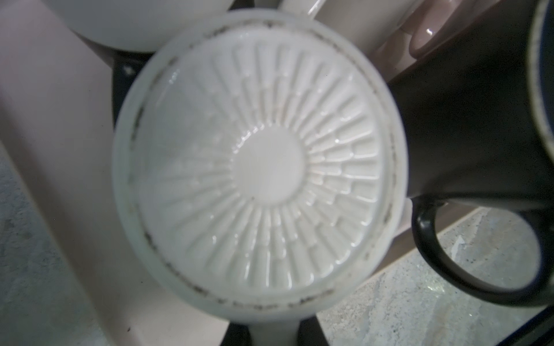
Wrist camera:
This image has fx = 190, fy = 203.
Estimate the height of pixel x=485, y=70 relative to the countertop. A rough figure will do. 9 cm
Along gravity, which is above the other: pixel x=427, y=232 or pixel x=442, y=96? Pixel x=442, y=96
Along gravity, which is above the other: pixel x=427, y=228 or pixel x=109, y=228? Pixel x=427, y=228
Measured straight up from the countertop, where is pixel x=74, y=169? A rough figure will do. 0 cm
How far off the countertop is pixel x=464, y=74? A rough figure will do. 8 cm
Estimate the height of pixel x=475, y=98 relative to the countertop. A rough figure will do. 8 cm
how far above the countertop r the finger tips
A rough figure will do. 5 cm
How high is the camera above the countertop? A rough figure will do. 14 cm
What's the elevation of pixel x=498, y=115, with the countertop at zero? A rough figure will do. 9 cm
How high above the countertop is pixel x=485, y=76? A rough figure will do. 9 cm
